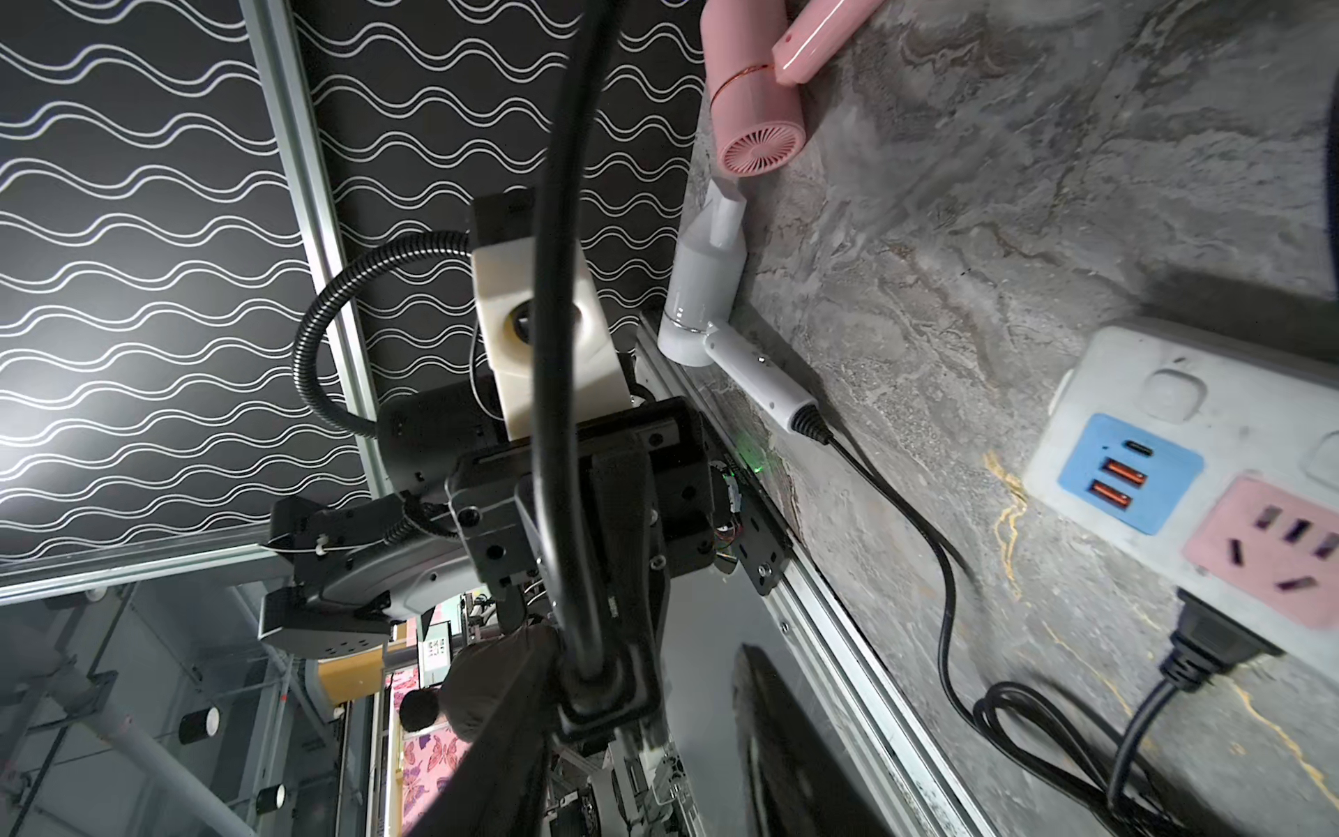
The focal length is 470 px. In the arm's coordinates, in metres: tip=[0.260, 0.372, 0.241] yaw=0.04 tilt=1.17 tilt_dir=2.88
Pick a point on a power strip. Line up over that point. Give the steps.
Power strip: at (1188, 451)
Going straight down, the gripper lands at: (1147, 515)
Offset right in the image ≈ 0.008 m
Offset up in the image ≈ 0.025 m
Image right, in the arm's axes = (cos(yaw), sin(yaw)) = (cos(0.04), sin(0.04)) = (0.999, 0.040)
Image up, in the arm's axes = (-sin(yaw), cos(yaw)) = (-0.040, 0.999)
Move = offset right * image right + offset up * image up = 0.008 * (0.999, 0.040) + 0.025 * (-0.040, 0.999) = (0.007, 0.025) m
Target = tip + move = (0.260, 0.372) + (0.007, 0.025) = (0.267, 0.397) m
Distance to move = sqrt(0.007^2 + 0.025^2) = 0.026 m
Lined up to begin with (within 0.02 m)? 0.026 >= 0.02, so no
